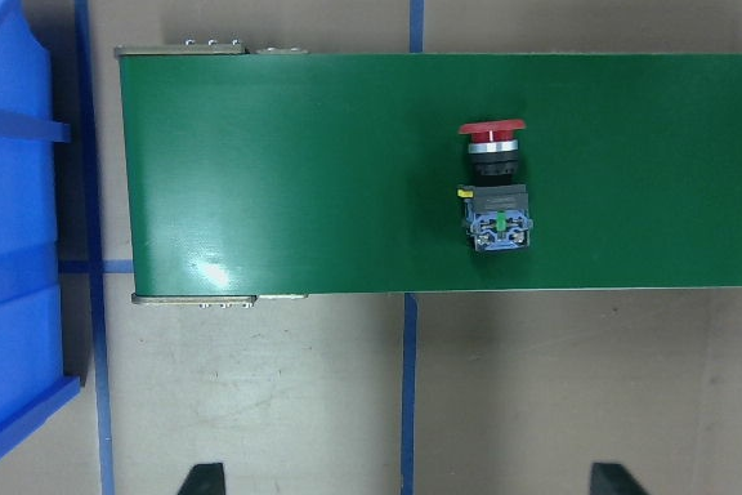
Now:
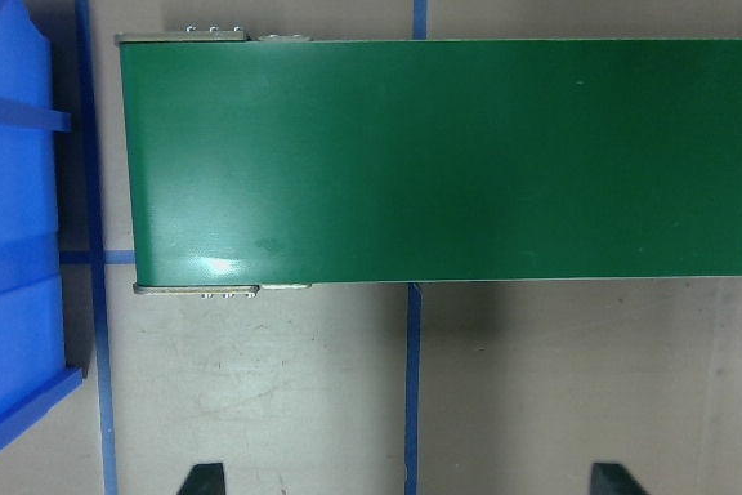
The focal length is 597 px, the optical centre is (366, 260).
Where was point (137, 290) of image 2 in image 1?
[135, 300]
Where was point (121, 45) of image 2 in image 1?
[121, 58]
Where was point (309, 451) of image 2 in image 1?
[306, 460]
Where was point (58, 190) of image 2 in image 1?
[57, 199]
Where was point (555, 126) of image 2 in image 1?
[550, 139]
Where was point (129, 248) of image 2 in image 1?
[127, 257]
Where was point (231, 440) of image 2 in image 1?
[228, 448]
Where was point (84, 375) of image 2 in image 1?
[82, 384]
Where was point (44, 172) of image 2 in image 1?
[43, 182]
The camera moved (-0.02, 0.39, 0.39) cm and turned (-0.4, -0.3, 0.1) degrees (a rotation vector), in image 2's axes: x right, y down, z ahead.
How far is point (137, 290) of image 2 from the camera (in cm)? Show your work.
In image 1: (135, 300)
Lens distortion: small
Without the rotation = (135, 300) rotated by (0.4, 0.3, -0.1) degrees = (139, 296)
Shift in y = 296 - 290 = 6 px, too small to triangulate
Estimated depth: about 38.4 cm
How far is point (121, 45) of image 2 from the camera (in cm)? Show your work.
In image 1: (121, 58)
Lens distortion: small
Without the rotation = (121, 58) rotated by (0.4, 0.3, -0.1) degrees = (124, 54)
Shift in y = 54 - 45 = 9 px, too small to triangulate
Estimated depth: about 36.0 cm
